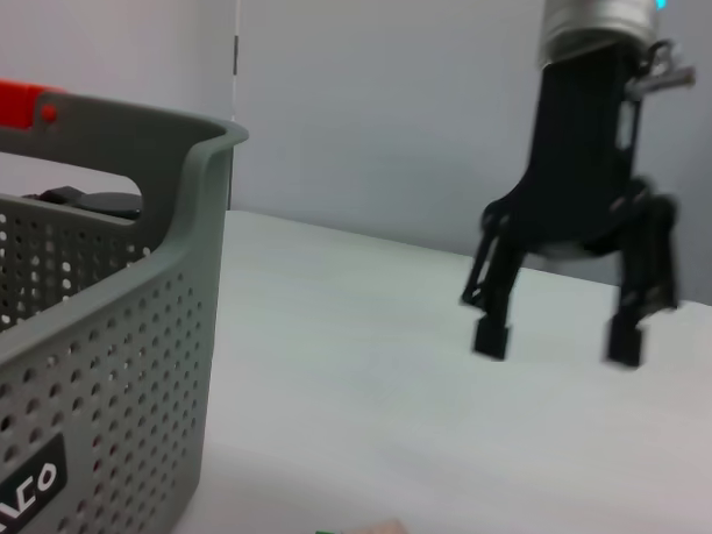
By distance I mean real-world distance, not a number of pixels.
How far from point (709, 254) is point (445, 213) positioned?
0.989 ft

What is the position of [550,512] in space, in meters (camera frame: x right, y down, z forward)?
(0.110, 0.138, 0.401)

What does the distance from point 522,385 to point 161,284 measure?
34.5 centimetres

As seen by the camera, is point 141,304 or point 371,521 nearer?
point 141,304

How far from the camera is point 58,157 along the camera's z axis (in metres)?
0.382

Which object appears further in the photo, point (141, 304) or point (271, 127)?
point (271, 127)

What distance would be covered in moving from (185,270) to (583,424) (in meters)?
0.324

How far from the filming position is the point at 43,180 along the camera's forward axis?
70.3 centimetres

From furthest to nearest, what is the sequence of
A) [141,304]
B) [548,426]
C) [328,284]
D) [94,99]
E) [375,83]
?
[375,83] → [328,284] → [548,426] → [94,99] → [141,304]

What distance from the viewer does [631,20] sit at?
312 millimetres

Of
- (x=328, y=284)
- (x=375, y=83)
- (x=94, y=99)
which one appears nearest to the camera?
(x=94, y=99)

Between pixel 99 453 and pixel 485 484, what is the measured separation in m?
0.242

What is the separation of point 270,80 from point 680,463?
1.965 feet

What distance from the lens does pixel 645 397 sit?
0.548m

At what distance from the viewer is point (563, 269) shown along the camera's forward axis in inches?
33.50

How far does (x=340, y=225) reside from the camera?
887 mm

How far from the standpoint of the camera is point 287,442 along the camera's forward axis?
17.09 inches

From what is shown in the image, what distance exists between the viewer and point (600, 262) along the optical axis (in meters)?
0.841

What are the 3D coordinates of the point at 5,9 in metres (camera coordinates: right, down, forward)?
(-0.312, -0.229, 0.636)

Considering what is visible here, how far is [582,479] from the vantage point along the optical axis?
43.5cm

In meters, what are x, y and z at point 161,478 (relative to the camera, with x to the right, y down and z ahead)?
(-0.086, 0.094, 0.314)

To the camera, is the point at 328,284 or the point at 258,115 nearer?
the point at 328,284

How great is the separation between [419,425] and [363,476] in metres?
0.071
